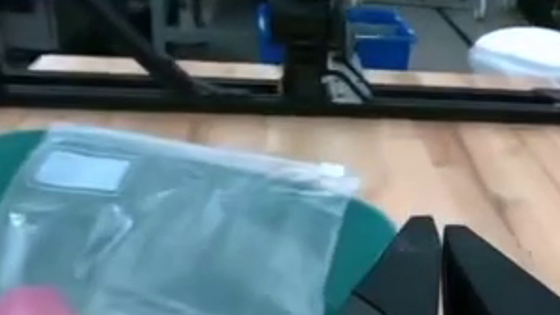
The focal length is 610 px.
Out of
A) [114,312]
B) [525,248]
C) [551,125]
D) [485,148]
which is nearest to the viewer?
[114,312]

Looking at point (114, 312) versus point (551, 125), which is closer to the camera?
point (114, 312)

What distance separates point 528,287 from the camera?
0.248ft

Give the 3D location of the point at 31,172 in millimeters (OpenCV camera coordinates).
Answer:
(-145, 8, 393)

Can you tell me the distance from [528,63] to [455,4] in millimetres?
3084

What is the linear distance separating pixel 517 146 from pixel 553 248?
20.8 centimetres

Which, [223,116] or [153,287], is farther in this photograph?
[223,116]

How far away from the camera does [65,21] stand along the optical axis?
8.419ft

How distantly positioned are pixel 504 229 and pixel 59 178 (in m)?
0.369

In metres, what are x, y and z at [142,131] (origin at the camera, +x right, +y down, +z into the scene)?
(-0.146, -0.030, 0.700)

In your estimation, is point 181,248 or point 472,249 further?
point 181,248

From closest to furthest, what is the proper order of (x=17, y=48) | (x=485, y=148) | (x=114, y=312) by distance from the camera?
(x=114, y=312) < (x=485, y=148) < (x=17, y=48)

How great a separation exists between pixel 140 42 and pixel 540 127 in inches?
19.46

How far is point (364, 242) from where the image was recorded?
338 millimetres

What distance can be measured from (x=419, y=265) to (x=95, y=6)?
2.212 feet

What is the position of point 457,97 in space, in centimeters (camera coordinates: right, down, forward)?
(23.5, -8.0, 78.4)

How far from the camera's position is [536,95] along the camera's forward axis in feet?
2.604

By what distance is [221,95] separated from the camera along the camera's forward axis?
0.742 metres

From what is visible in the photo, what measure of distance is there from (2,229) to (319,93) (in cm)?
45.0

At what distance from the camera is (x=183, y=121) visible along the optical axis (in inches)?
28.50

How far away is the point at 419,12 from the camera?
439.5cm

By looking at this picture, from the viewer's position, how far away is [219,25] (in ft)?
10.290

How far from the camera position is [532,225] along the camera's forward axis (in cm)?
54.1
